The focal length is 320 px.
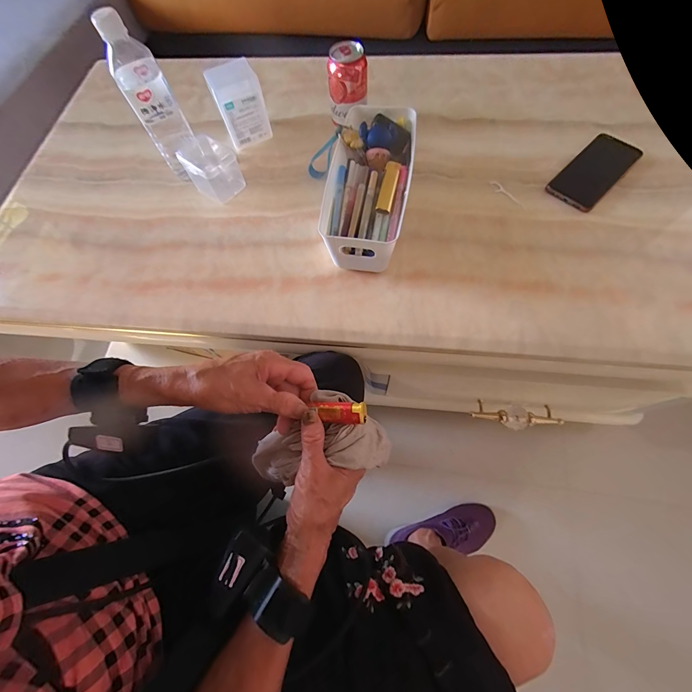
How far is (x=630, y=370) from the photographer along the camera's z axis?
0.448 meters

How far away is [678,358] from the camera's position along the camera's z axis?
40.9cm

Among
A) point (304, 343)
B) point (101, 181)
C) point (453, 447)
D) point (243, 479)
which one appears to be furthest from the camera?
point (453, 447)

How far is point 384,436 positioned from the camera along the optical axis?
1.147 ft

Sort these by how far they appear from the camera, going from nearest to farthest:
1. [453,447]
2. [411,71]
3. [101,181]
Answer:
[101,181] < [411,71] < [453,447]

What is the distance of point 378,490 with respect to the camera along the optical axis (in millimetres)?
773

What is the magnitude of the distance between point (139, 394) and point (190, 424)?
0.099 metres

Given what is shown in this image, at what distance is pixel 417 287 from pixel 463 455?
0.502 meters

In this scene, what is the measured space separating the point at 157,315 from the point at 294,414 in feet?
0.985

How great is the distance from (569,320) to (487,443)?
17.26 inches

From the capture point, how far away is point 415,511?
2.419ft

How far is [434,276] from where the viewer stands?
0.468 metres

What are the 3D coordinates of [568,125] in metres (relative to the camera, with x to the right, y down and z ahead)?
(0.395, -0.392, 0.575)

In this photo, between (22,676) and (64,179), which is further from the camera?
(64,179)

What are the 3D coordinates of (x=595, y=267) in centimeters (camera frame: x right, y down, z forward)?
(35.5, -11.1, 45.9)

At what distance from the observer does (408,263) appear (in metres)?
0.474

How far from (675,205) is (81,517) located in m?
0.862

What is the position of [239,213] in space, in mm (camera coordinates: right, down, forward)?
(-177, -219, 535)

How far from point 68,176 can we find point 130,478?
1.944 ft

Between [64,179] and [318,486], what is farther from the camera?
[64,179]

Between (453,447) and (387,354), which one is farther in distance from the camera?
(453,447)

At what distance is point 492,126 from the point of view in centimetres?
58.5

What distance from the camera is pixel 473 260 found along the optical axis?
47.4cm
